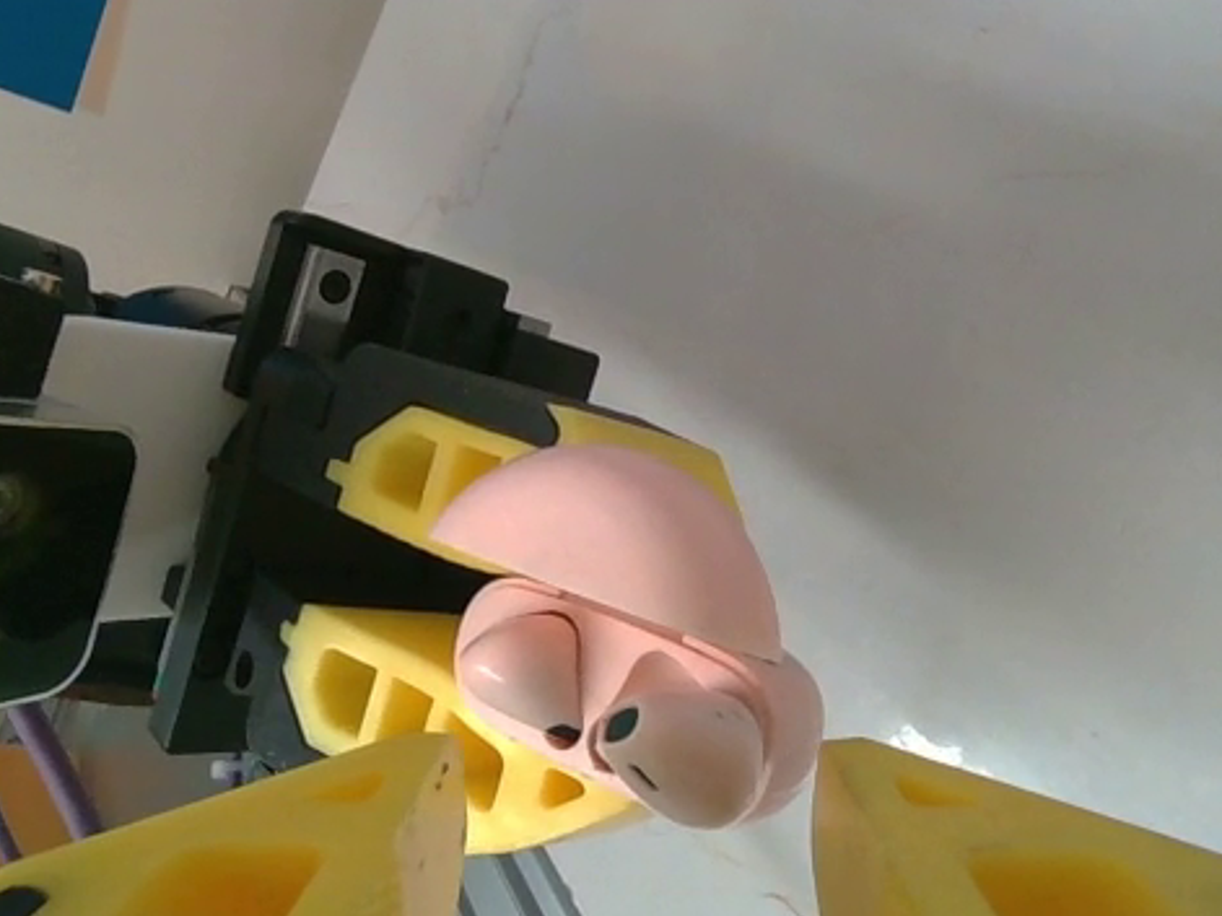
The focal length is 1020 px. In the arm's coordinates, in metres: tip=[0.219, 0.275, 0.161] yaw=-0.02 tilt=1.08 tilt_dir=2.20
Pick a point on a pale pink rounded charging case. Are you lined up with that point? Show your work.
Pale pink rounded charging case: pixel (626, 657)
Spot straight below the gripper: (680, 782)
Offset right in the picture ≈ -0.010 m
Offset up in the picture ≈ 0.013 m
Picture right, in the arm's axes = (cos(yaw), sin(yaw)) = (cos(-0.02), sin(-0.02)) = (1.000, -0.020)
Picture up, in the arm's axes = (-sin(yaw), cos(yaw)) = (0.020, 1.000)
Move = offset right · picture right + offset up · picture up = -0.010 · (1.000, -0.020) + 0.013 · (0.020, 1.000) = (-0.010, 0.013) m
New position = tip + move = (0.219, 0.275) + (-0.010, 0.013) = (0.209, 0.288) m
Distance to move = √((-0.010)² + 0.013²) = 0.016 m
Lined up (within 0.02 m)? 0.016 < 0.02, so yes
